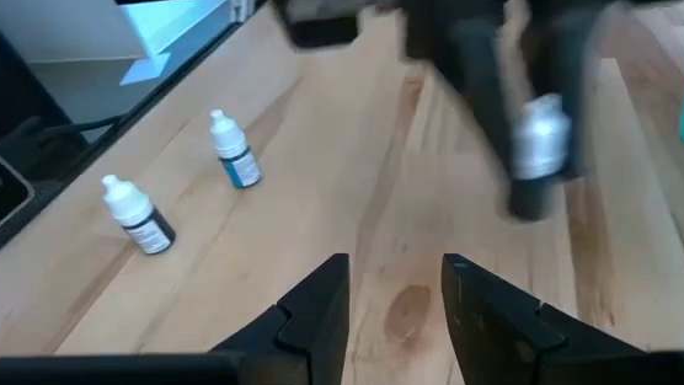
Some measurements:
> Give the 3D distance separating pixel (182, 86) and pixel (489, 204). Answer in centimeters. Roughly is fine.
~30 cm.
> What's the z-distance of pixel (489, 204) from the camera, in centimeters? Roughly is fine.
~20 cm.
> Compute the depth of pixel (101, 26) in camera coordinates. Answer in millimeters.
~2472 mm.
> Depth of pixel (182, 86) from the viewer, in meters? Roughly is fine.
~0.37 m.
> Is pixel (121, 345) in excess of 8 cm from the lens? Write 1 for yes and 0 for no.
1
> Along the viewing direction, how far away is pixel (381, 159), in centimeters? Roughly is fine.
~24 cm.
